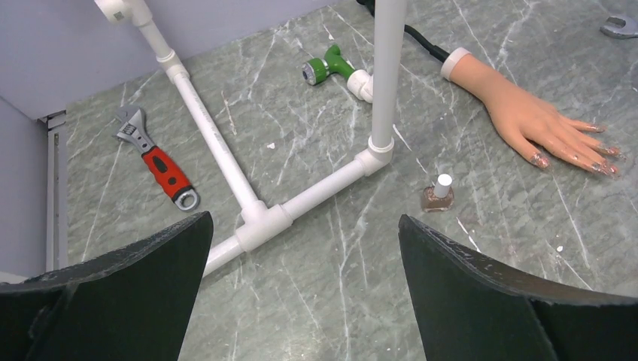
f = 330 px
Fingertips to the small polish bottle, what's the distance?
28.4 cm

